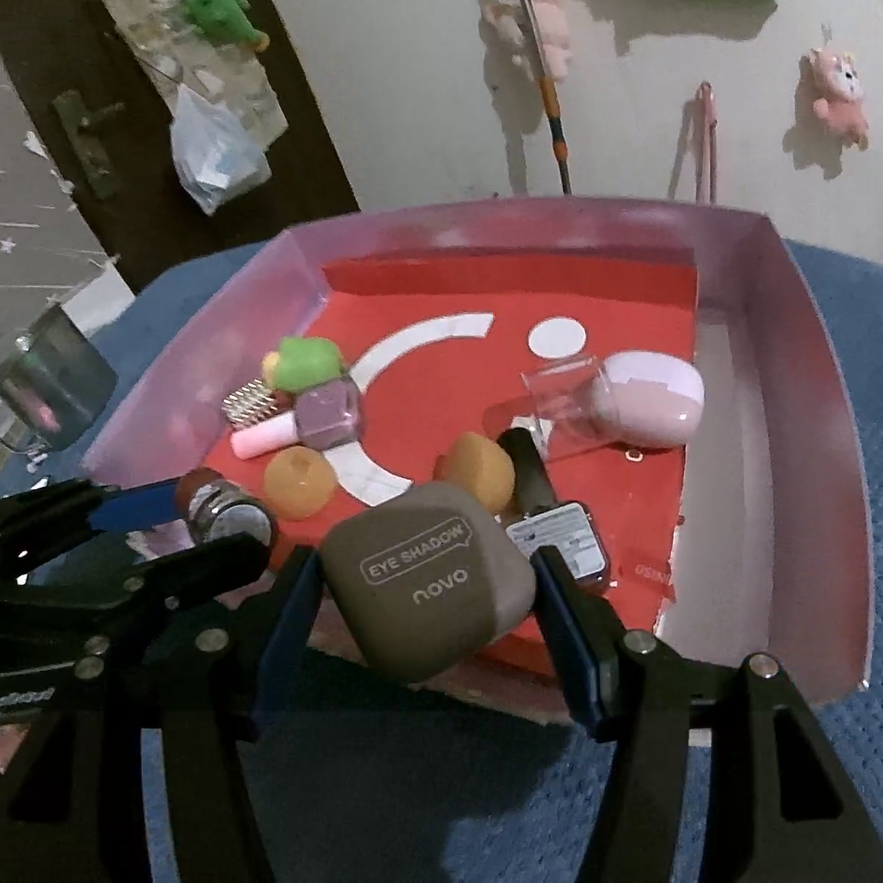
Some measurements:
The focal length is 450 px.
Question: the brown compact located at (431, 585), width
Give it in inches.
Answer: 1.8

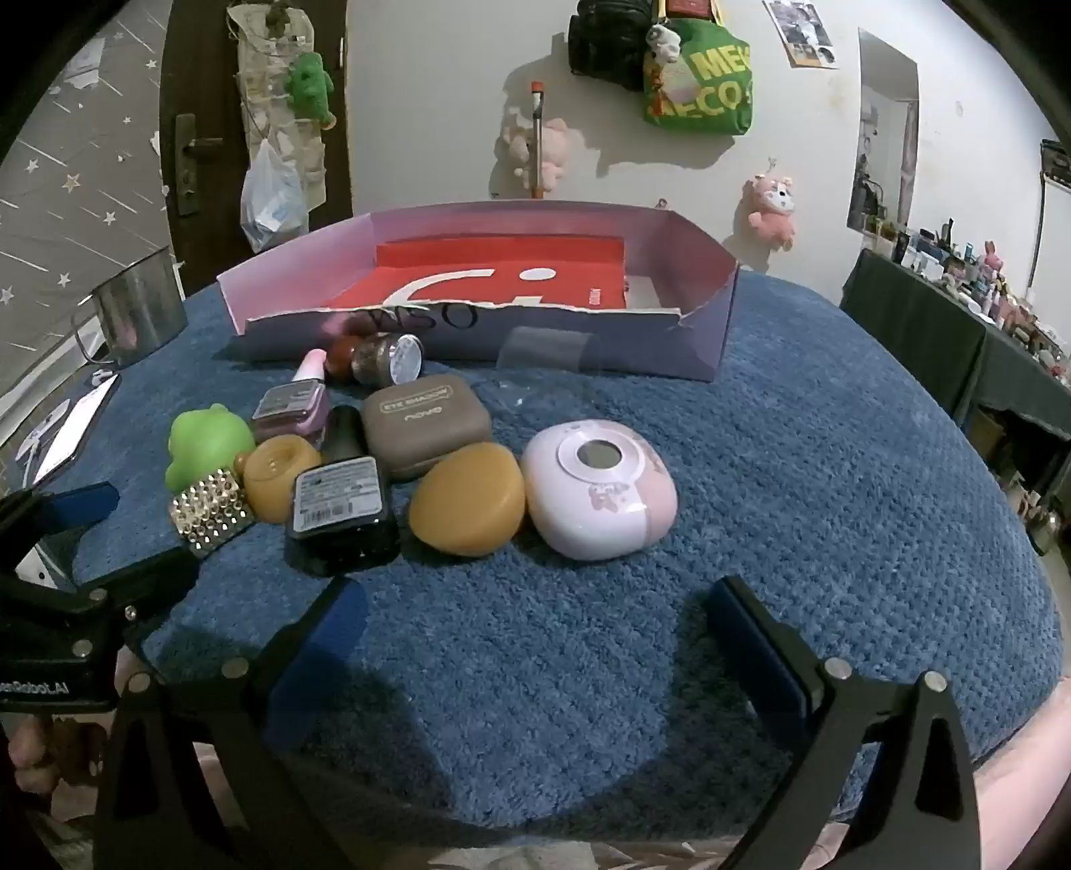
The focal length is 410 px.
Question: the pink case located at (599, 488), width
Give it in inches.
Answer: 1.7

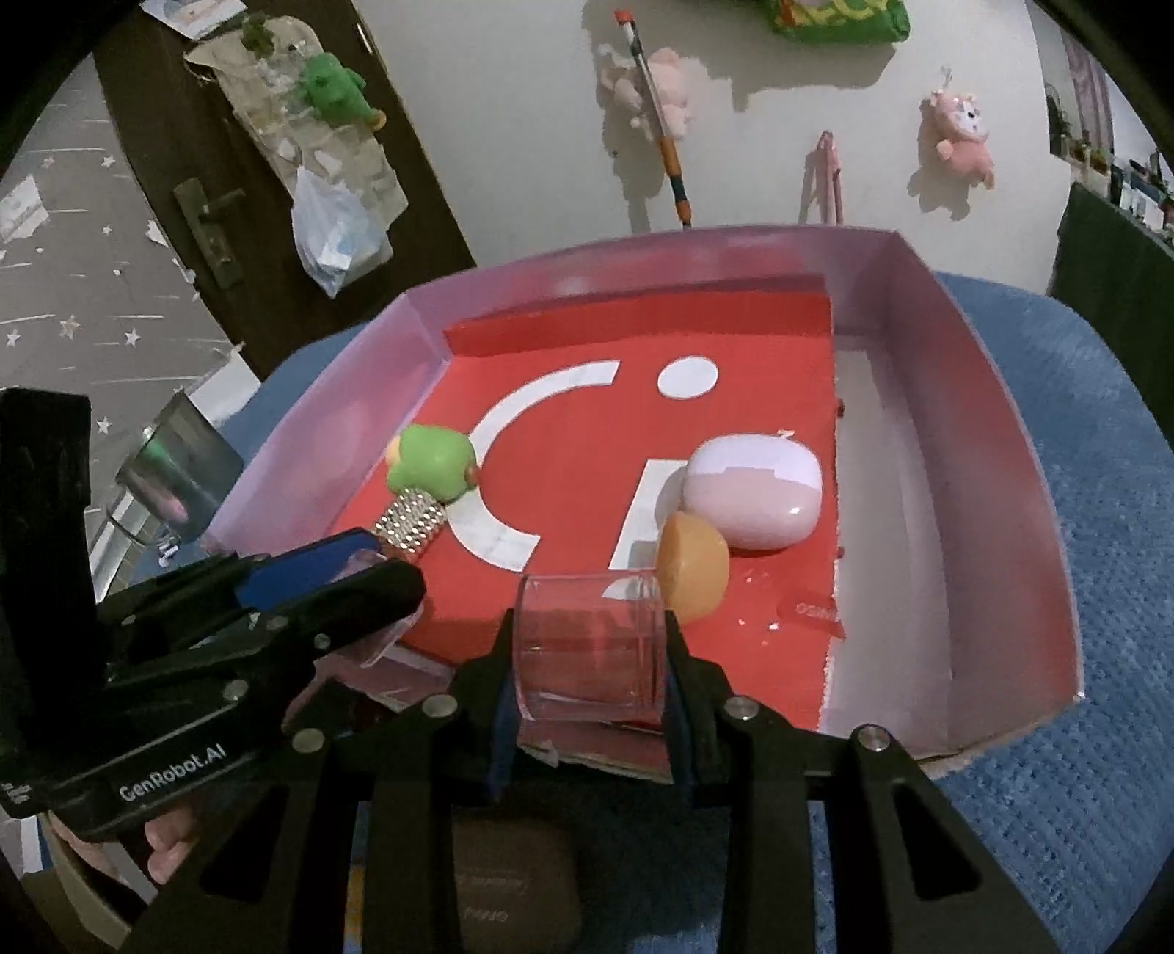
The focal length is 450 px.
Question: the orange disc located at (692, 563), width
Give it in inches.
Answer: 0.9

